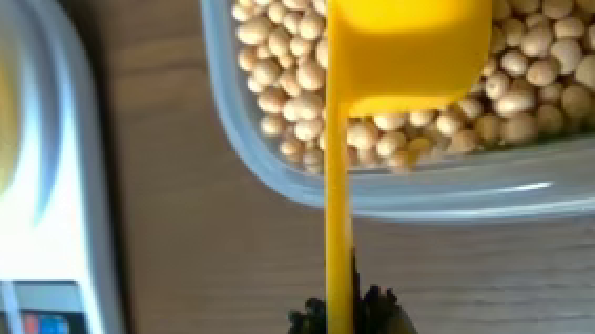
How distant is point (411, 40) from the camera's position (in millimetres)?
123

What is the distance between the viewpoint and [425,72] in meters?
0.125

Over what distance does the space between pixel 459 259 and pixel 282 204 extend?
7.8 centimetres

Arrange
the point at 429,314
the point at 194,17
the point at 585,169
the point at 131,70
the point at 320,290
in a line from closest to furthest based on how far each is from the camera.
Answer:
the point at 585,169 < the point at 429,314 < the point at 320,290 < the point at 194,17 < the point at 131,70

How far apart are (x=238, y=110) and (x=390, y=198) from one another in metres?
0.053

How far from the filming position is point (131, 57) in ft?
1.084

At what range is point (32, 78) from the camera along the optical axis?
320mm

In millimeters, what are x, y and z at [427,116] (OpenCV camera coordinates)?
(31, -12, 158)

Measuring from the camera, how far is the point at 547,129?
0.151 metres

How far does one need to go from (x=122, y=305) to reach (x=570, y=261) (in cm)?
22.3

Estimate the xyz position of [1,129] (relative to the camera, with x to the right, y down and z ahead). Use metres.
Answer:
(-0.134, -0.018, 0.316)

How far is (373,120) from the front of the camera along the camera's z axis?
0.537 ft

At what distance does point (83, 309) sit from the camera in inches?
13.01

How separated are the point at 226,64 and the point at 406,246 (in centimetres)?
9.6

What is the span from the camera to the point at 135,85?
0.329m

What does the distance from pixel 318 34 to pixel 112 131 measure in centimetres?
19.8

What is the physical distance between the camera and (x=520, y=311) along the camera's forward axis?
212 millimetres

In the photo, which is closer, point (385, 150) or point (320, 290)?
point (385, 150)

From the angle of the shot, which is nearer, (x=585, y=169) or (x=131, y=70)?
(x=585, y=169)

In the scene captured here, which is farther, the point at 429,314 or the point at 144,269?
the point at 144,269

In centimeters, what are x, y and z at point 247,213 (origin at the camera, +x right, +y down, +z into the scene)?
(-2.0, 1.9, 28.6)

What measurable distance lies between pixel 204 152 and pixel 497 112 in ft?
0.557

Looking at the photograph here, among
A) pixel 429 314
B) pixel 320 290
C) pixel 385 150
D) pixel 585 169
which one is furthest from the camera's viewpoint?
pixel 320 290
